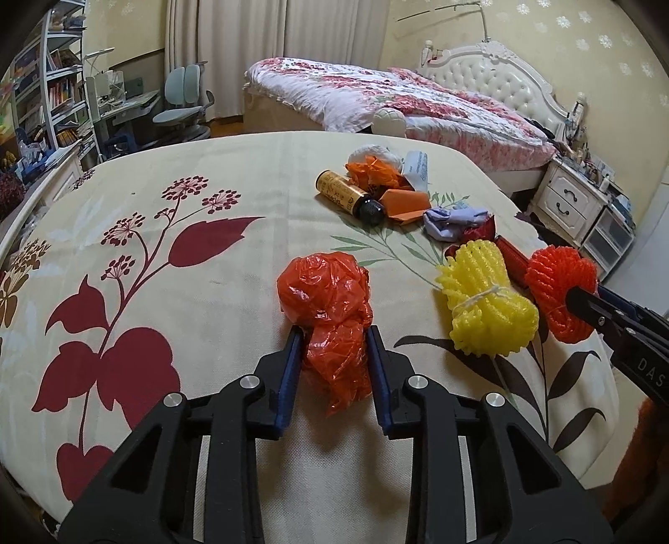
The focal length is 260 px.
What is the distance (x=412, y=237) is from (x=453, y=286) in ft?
0.27

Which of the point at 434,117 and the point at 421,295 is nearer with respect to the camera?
the point at 421,295

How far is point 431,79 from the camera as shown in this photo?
2191mm

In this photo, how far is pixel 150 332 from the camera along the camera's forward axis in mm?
132

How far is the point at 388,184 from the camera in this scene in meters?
0.22

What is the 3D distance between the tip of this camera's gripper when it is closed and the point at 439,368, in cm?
6.8

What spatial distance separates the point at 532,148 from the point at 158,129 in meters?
3.11

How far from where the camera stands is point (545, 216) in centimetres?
145.5

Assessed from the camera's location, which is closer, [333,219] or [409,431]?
[409,431]

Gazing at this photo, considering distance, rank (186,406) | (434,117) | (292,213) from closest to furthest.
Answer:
(186,406) < (292,213) < (434,117)

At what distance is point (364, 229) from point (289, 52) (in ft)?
9.76

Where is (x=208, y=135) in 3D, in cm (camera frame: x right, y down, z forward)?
(-116.8, -123.1, 192.5)

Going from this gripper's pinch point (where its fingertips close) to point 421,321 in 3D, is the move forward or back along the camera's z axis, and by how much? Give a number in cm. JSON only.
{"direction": "forward", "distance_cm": 3.0}

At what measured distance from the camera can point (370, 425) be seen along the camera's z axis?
0.11 meters

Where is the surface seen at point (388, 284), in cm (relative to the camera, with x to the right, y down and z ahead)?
(3.7, 1.0, 17.9)

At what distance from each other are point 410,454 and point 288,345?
3.39 inches

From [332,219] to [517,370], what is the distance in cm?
19.3

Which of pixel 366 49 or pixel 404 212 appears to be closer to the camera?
pixel 404 212

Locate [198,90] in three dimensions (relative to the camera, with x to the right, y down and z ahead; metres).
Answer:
(-1.229, -1.608, 1.650)

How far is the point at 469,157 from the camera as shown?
861 mm

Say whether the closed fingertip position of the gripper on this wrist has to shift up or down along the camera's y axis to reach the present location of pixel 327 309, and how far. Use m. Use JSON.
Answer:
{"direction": "up", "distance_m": 0.019}

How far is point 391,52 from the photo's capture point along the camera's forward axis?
2.42 metres

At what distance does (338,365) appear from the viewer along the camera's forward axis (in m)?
0.10

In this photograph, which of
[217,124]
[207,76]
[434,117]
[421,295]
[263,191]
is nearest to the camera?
[421,295]

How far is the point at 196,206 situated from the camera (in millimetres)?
223

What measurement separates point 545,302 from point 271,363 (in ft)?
0.61

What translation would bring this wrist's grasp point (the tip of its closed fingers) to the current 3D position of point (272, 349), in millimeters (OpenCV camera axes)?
(-35, 10, 8)
